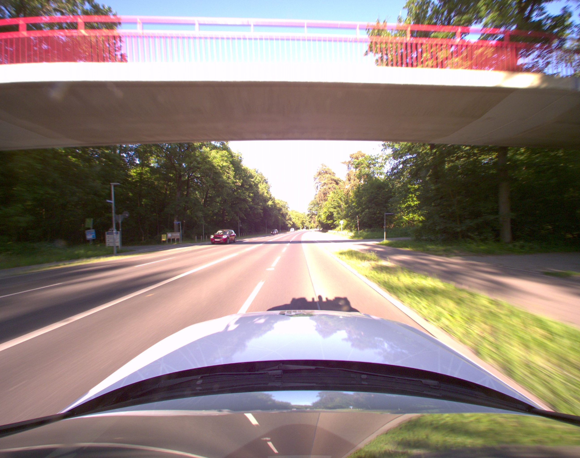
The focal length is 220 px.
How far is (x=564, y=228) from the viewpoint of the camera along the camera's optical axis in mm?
11845

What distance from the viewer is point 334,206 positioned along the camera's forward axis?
56657 millimetres

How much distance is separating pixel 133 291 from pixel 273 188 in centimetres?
7299

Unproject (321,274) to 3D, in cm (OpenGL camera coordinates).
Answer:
(94, -156, -731)

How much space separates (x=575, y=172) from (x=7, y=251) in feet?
113

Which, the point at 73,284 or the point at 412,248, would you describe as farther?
the point at 412,248

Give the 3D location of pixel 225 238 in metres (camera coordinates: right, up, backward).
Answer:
(-7.52, -1.17, -23.70)

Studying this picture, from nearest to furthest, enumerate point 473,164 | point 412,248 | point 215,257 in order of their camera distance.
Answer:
point 215,257 < point 412,248 < point 473,164

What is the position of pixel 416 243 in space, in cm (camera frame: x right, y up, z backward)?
(869, -109, -1535)

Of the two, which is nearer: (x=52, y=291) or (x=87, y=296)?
(x=87, y=296)

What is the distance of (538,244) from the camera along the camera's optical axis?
11564mm

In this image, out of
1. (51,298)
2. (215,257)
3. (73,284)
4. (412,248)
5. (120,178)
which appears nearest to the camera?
(51,298)

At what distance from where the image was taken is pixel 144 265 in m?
9.78

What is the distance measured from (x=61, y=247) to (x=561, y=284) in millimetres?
26043

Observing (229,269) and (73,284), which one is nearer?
(73,284)

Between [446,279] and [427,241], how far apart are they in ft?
37.2

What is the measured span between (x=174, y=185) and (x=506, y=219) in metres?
41.7

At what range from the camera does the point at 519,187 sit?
14.4 m

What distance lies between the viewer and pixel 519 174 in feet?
51.6

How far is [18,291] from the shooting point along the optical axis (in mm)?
5549

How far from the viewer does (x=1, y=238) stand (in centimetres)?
1261

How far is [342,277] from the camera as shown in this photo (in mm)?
6863

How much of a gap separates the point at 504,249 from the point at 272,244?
57.2 feet
